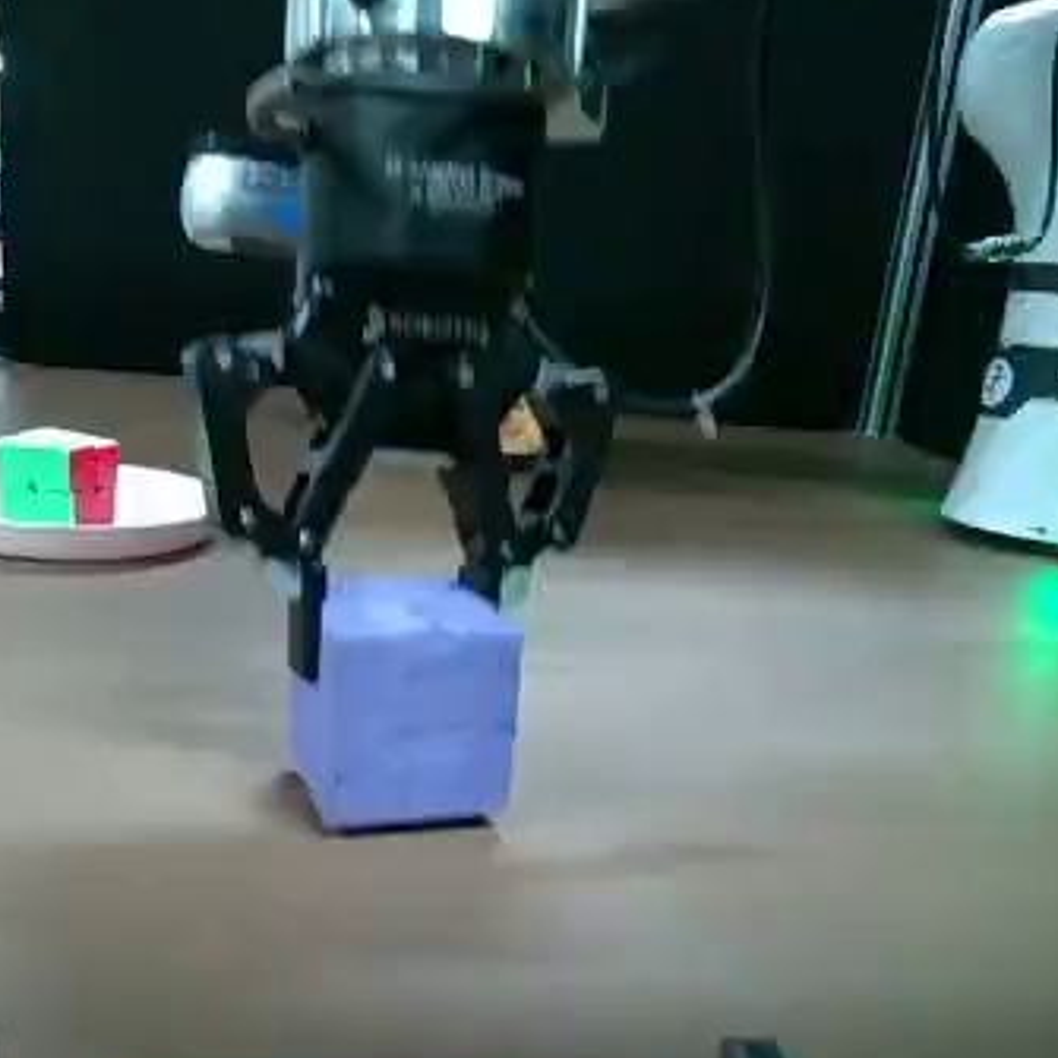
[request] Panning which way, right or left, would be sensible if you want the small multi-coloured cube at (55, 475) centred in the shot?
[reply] Left.
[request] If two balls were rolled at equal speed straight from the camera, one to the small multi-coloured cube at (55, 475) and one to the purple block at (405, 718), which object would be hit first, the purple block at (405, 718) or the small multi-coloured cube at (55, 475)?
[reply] The purple block.
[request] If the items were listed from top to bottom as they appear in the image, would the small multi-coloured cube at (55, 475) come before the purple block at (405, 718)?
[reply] Yes.
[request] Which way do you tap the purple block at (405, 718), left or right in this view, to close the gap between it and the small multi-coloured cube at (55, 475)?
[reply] Left.
